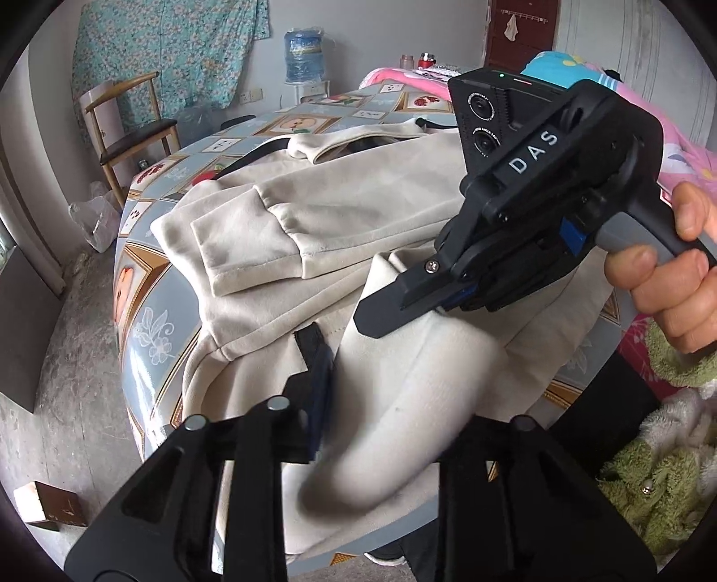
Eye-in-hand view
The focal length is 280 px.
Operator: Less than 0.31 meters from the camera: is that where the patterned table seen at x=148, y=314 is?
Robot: Yes.
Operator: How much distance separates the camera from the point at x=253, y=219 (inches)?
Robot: Approx. 8.2 inches.
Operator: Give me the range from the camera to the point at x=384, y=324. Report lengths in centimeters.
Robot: Approx. 10.6 centimeters.
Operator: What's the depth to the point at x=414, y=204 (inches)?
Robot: Approx. 9.6 inches.
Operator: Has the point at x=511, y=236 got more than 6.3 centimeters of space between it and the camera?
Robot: Yes.
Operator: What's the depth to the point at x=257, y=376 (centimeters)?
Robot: Approx. 14.6 centimeters.
